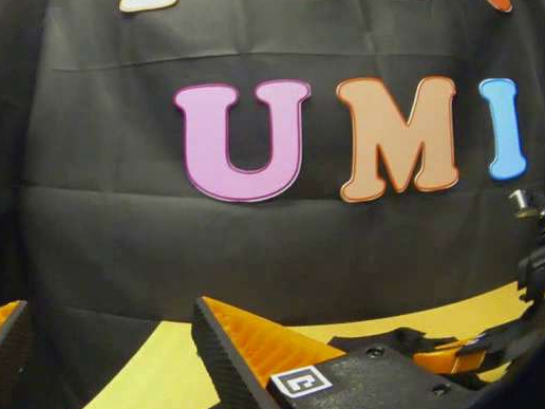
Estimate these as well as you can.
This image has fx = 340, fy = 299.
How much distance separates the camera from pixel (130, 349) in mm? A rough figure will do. 741
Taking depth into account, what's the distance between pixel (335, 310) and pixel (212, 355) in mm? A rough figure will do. 722
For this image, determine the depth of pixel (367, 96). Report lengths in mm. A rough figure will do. 739
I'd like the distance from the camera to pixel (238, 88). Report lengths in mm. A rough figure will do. 729
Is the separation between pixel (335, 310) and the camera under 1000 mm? yes
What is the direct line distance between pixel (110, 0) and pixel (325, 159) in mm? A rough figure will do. 747
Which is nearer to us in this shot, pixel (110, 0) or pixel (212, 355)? pixel (212, 355)
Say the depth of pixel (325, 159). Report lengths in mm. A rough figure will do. 749
